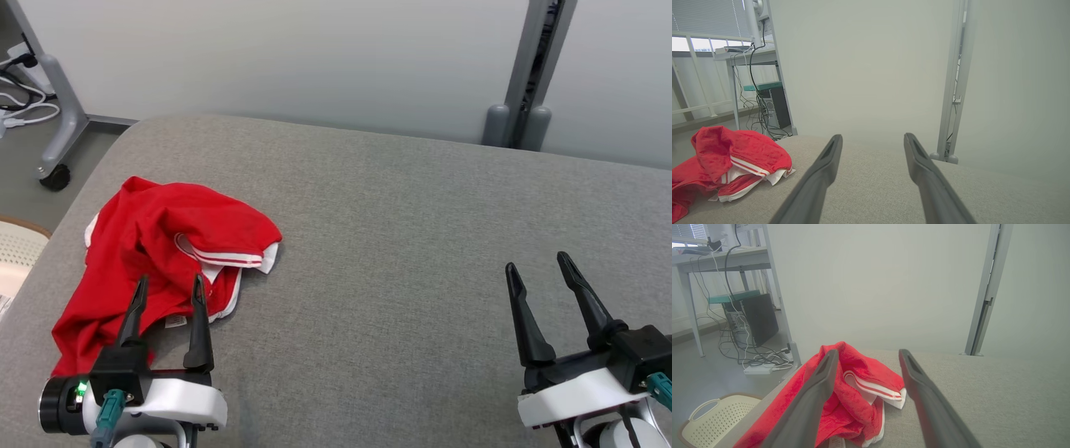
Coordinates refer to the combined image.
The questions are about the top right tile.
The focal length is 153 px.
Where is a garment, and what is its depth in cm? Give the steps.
Location: (734, 155)
Endpoints: (706, 127), (735, 199)
Size in the image = √((735 - 706)² + (199 - 127)²) = 78 px
True size ≈ 14.7 cm
Distance = focal length × true size / size in the image = 153 × 14.7 / 78 = 28.8 cm
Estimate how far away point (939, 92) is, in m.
0.606
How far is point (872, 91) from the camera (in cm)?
73.6
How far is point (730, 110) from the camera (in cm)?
208.9
